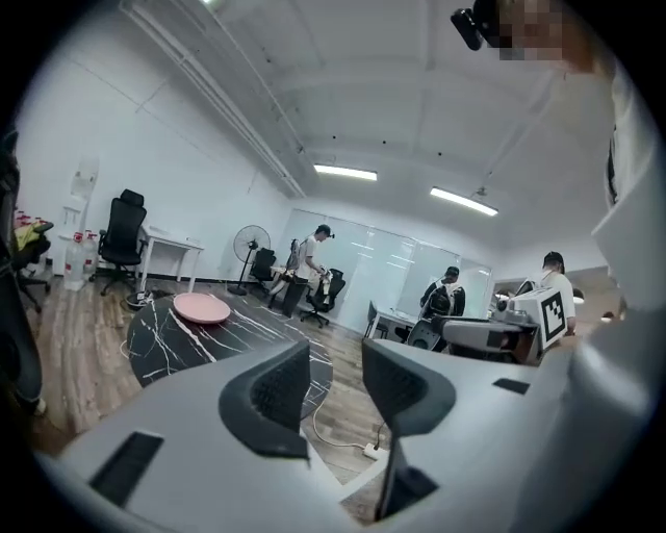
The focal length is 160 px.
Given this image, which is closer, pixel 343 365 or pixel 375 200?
pixel 343 365

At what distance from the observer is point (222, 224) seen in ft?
8.513

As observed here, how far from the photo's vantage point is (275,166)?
277.0 centimetres

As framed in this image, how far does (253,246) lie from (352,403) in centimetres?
301.9

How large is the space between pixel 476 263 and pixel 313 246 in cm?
356.2

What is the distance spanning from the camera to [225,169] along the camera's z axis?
7.303 ft

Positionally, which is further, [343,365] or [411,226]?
[411,226]

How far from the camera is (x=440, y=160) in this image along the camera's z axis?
89.79 inches

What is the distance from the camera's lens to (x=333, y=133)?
2.654m

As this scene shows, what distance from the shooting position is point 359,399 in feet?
4.003

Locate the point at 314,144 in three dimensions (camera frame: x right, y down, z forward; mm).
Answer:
(-432, -2722, 2987)

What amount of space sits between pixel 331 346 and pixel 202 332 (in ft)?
6.746

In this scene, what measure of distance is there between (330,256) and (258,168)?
2561mm

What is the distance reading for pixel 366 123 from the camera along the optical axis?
2181 mm

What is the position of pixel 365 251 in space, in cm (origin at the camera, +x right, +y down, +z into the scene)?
(70.7, -31.8, 344.9)

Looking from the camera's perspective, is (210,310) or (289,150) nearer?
(210,310)

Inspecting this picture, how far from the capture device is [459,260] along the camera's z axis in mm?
2936

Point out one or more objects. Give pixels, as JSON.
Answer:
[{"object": "table", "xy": [176, 338]}]
